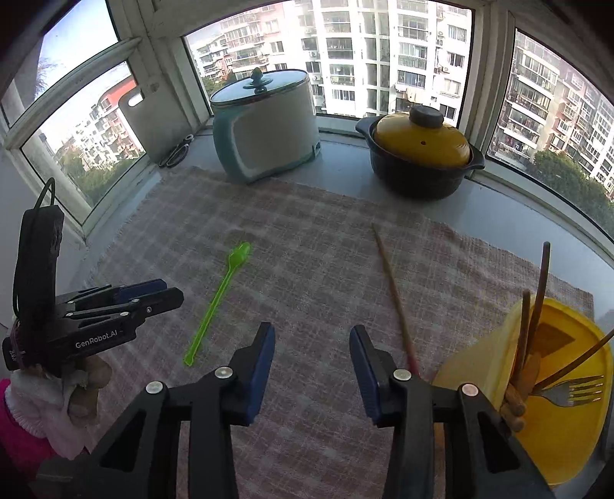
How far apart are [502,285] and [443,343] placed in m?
0.12

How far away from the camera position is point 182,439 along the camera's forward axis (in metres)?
0.19

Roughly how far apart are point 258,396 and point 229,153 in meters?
0.31

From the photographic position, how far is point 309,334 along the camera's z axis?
0.24m

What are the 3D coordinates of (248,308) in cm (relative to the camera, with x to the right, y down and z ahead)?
(-6.9, 4.7, 26.1)

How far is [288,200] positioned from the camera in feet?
1.11

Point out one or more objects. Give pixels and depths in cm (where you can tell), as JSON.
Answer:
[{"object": "spoon", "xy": [238, 256], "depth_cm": 29.4}, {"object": "fork", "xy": [572, 390]}, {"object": "yellow holder", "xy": [557, 422]}, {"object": "wooden chopstick", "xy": [395, 299], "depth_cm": 24.1}]

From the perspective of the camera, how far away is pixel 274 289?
26.8 cm

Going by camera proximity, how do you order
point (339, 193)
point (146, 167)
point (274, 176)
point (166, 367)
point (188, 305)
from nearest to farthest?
point (166, 367) → point (188, 305) → point (339, 193) → point (274, 176) → point (146, 167)

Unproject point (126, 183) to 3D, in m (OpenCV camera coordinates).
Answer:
(-0.482, -0.222, 0.458)

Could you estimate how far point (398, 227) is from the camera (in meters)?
0.29

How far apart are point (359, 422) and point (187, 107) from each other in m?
0.76

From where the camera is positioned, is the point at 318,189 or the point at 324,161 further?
the point at 324,161

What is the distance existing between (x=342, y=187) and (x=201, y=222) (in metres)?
0.23

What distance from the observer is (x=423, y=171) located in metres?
0.25

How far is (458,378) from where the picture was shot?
0.13m

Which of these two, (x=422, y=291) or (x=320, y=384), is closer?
(x=320, y=384)

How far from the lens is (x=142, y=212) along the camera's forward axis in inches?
15.52
